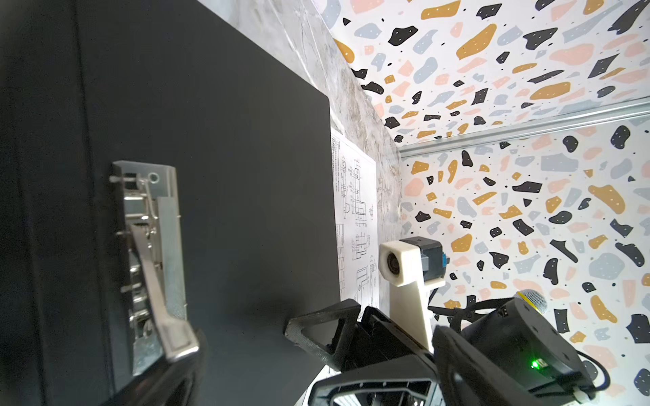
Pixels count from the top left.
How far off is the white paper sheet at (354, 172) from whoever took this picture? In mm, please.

Approximately 370 mm

